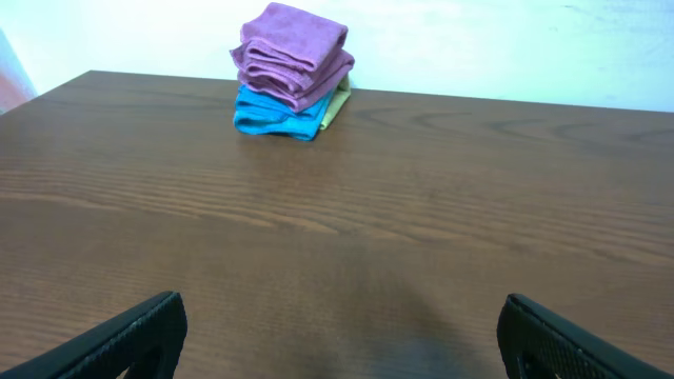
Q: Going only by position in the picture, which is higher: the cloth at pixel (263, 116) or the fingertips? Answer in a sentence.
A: The cloth at pixel (263, 116) is higher in the picture.
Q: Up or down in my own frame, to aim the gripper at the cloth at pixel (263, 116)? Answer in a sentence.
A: In the tool frame, pointing straight at the cloth at pixel (263, 116) requires the gripper to move down.
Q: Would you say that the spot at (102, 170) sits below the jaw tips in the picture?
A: No.
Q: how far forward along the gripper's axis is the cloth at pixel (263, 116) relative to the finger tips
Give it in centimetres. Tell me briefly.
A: About 38cm along the axis.
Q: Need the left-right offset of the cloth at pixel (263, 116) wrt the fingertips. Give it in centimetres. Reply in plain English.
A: 10cm to the left to line up with the cloth at pixel (263, 116).
